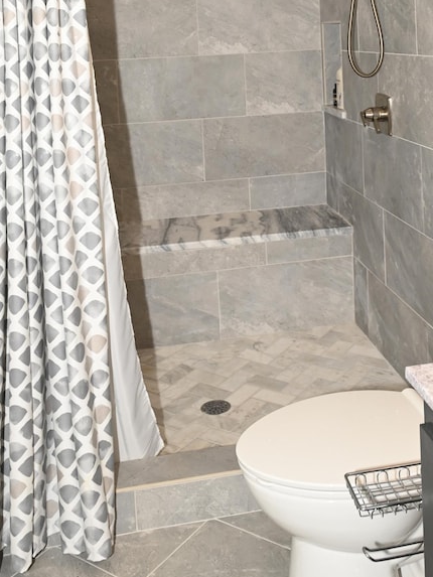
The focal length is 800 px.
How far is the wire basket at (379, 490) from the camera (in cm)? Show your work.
Opposite edges: (348, 492), (421, 481)
Physical size ≈ 15.9 cm
Size in pixels = √((421 - 348)² + (492 - 481)²) = 74 px
Depth = focal length × physical size / size in pixels = 800 × 15.9 / 74 = 171.9 cm
